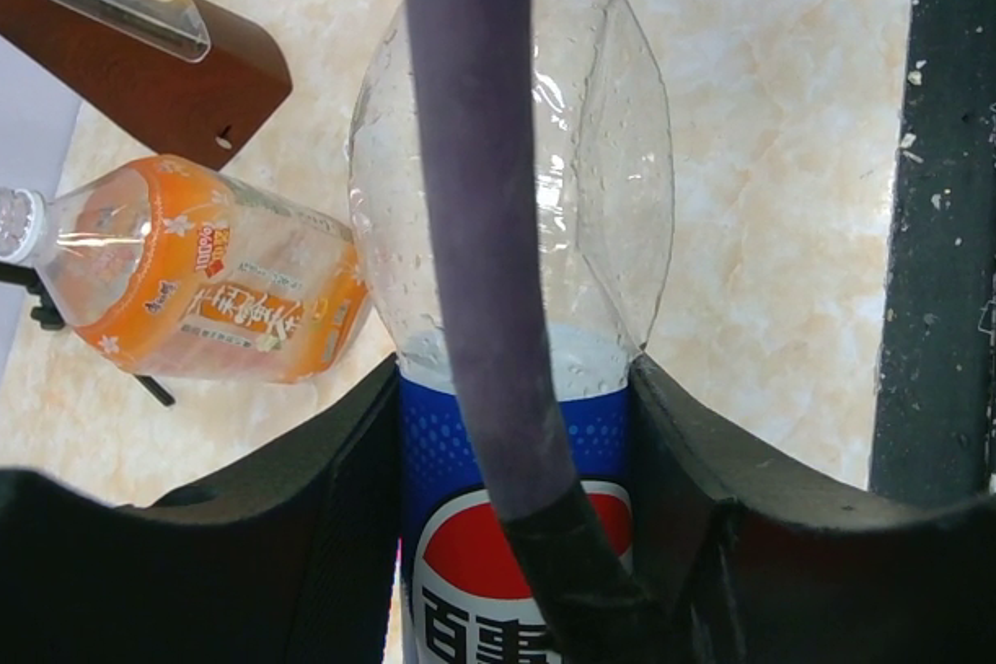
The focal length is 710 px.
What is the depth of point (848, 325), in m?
0.297
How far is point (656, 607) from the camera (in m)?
0.090
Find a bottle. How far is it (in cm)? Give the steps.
Pixel: (199, 273)
Endpoints: (126, 369), (203, 168)
Apparent size = √((203 − 126)² + (369 − 168)²) = 215 px
Real size ≈ 10.1 cm
Distance from the camera = focal length × real size ÷ apparent size = 710 × 10.1 ÷ 215 = 33.4 cm
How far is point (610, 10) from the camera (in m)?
0.110
